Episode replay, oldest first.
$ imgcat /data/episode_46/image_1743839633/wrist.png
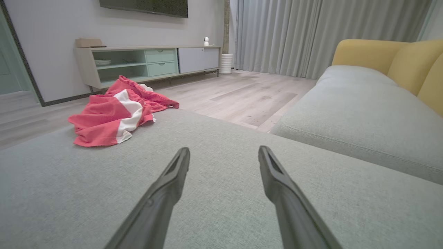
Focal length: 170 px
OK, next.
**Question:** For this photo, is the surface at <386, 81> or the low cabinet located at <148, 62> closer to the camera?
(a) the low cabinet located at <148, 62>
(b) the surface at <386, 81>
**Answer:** b

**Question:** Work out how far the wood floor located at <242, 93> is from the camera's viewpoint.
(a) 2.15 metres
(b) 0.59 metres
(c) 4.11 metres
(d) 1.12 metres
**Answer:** a

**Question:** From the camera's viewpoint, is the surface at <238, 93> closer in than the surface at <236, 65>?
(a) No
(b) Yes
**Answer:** b

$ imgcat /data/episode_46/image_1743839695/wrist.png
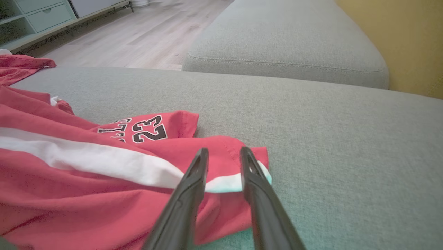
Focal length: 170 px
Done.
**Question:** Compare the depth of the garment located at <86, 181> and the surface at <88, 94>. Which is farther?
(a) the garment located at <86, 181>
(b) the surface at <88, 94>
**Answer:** b

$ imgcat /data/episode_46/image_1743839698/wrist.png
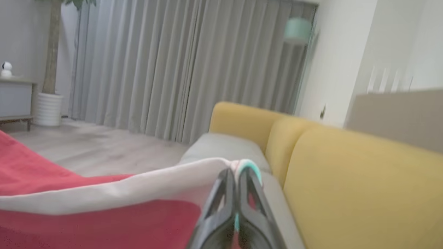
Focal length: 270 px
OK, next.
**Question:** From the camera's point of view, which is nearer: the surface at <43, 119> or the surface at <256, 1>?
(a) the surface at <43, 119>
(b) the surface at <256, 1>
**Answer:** a

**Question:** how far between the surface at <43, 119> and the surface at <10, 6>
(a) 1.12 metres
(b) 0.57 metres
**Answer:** a

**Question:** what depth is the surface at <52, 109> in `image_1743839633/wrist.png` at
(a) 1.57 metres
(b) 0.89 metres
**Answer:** a

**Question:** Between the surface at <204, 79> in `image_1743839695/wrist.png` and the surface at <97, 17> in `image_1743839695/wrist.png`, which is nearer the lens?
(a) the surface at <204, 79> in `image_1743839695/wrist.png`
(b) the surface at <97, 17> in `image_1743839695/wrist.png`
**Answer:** a

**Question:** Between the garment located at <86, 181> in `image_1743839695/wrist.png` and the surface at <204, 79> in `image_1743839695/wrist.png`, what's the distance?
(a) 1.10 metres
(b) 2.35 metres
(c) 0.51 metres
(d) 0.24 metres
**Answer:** d

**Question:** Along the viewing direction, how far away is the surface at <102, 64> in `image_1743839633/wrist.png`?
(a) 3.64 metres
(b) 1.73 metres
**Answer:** b

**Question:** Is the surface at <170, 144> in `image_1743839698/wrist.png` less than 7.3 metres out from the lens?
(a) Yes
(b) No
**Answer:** a

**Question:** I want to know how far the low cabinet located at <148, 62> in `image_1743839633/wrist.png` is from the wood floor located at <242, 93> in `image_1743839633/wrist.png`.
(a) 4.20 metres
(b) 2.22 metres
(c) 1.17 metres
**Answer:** c

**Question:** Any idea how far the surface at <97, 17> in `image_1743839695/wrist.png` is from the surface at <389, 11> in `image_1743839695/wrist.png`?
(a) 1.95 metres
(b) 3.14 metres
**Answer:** b

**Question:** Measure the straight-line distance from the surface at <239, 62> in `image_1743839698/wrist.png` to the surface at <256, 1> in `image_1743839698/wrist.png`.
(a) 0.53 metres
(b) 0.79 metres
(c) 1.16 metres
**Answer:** b

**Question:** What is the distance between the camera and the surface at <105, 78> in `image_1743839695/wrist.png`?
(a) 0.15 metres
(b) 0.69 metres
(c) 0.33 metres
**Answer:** c

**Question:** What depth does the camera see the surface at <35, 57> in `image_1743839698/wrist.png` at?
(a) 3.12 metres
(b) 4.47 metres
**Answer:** a

